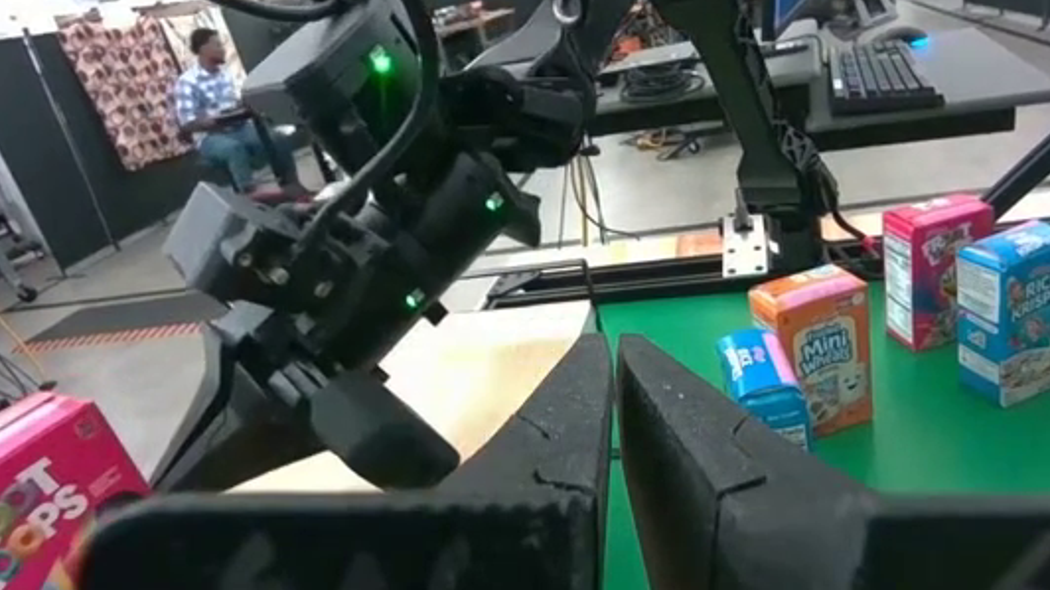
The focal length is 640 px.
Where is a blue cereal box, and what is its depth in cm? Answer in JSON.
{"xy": [1019, 269], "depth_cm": 43.7}
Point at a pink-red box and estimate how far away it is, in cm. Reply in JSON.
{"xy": [24, 478], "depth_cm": 22.5}
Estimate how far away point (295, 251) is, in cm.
24.1
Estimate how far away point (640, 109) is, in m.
1.12
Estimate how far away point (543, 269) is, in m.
0.85
